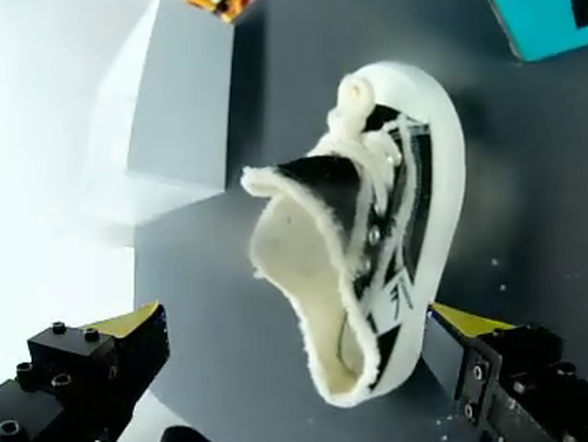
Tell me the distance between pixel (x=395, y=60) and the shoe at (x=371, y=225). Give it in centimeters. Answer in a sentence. The distance of pixel (x=395, y=60) from the shoe at (x=371, y=225) is about 17.9 cm.
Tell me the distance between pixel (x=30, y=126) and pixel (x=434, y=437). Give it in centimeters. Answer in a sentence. The distance of pixel (x=30, y=126) from pixel (x=434, y=437) is about 173.5 cm.
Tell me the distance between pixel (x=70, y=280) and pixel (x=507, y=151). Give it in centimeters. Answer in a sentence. The distance of pixel (x=70, y=280) from pixel (x=507, y=151) is about 162.4 cm.
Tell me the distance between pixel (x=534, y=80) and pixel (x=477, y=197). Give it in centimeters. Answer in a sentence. The distance of pixel (x=534, y=80) from pixel (x=477, y=197) is about 9.7 cm.
